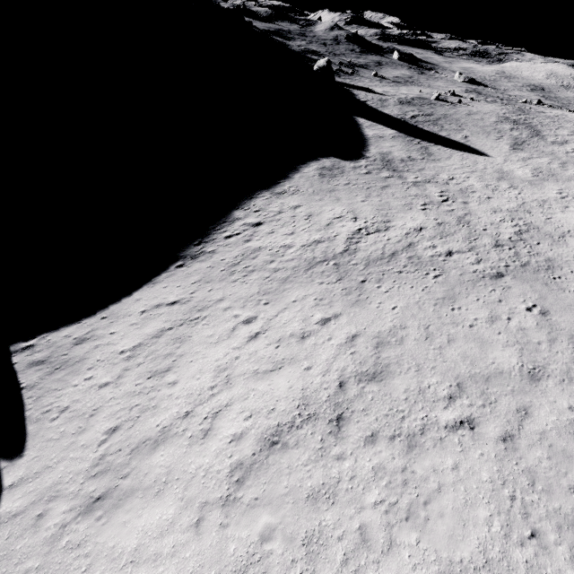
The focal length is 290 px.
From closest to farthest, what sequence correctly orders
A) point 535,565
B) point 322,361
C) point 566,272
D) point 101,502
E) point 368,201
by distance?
point 535,565
point 101,502
point 322,361
point 566,272
point 368,201

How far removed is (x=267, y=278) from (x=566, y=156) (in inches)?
1581

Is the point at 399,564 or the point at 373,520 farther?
the point at 373,520

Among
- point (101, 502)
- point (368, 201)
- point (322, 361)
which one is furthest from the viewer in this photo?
point (368, 201)

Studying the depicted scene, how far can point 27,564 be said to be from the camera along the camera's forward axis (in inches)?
265

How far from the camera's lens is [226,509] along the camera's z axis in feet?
25.0

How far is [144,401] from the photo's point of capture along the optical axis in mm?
10133

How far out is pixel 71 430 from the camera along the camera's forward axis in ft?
30.5

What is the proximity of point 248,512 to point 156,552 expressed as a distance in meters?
2.30

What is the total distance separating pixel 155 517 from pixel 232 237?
47.3 ft

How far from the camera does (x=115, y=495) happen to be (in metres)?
7.93

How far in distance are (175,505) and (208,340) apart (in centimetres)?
585

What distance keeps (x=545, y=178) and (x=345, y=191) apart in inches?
849

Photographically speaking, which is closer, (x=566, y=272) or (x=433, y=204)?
(x=566, y=272)

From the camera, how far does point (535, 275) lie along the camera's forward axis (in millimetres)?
15484

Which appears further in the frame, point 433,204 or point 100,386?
point 433,204

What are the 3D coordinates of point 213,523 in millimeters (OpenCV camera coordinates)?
(-1908, 6095, 7402)

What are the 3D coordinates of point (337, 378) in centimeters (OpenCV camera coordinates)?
(189, 343, 1070)

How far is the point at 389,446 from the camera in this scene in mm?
8789

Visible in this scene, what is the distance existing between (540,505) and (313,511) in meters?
5.93

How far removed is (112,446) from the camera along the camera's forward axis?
895 cm

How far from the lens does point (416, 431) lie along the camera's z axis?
9.08 meters

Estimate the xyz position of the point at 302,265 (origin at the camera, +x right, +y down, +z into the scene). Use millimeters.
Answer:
(892, -1198, 16312)
